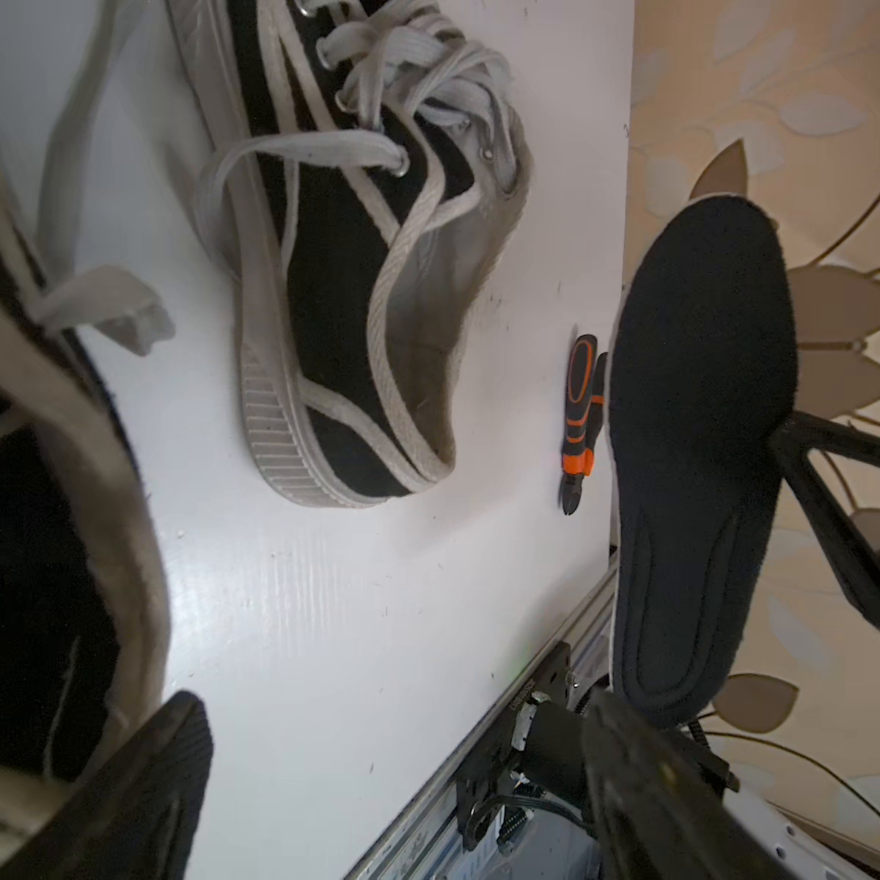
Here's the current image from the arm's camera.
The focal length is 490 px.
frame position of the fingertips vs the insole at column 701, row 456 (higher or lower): lower
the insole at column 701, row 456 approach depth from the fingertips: 13.4 centimeters
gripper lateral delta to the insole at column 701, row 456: 13.9 centimeters to the right
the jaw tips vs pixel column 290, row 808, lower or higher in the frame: higher
